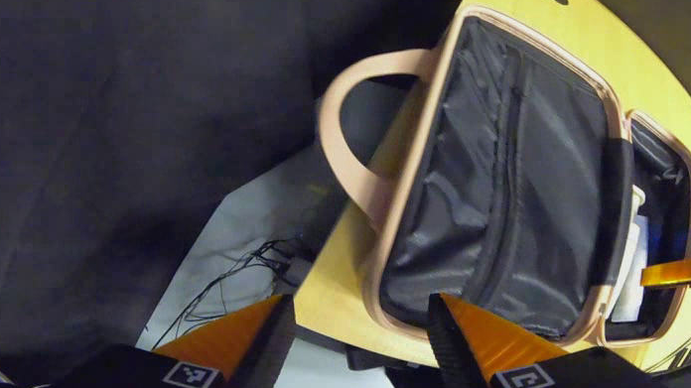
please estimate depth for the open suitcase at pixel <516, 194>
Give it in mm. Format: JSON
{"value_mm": 210}
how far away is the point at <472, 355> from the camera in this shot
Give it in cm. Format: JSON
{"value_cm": 8.8}
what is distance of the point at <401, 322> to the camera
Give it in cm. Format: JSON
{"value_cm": 18.5}
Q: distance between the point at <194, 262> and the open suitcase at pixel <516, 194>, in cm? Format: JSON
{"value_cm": 89.4}
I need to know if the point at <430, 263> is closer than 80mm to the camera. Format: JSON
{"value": false}
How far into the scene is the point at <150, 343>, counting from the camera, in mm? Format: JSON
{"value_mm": 813}
